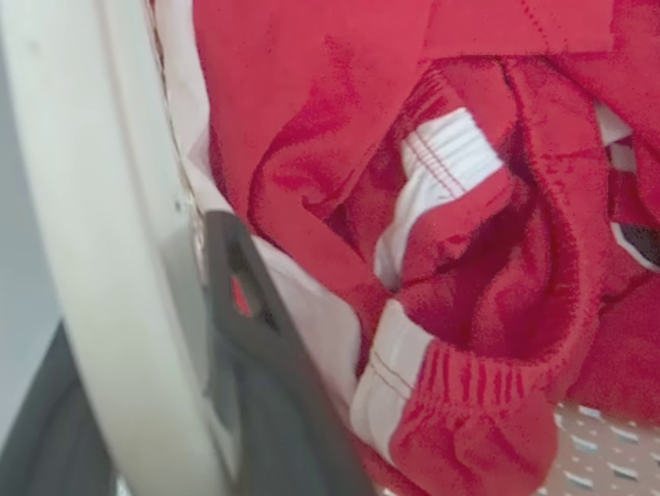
**Question:** Please determine how far apart point <548, 282> and point <120, 312> are. Give it in inches.
**Answer:** 5.8 inches

**Question:** Estimate the camera's range to point <36, 13>. Give it in inches.
**Answer:** 2.3 inches

**Question:** Point <460, 173> is how far from the camera? Give it in inches.
**Answer:** 7.2 inches

**Question:** closer to camera: point <338, 47> or point <375, 258>?
**Answer:** point <338, 47>

**Question:** Which of point <120, 312> and point <442, 414> is at the front, depth-wise?
**Answer:** point <120, 312>

**Question:** distance camera point <548, 282>
Give it in inches.
**Answer:** 7.5 inches

**Question:** Measure point <36, 13> to point <442, 414>, straight line. Give it in inches.
**Answer:** 5.7 inches

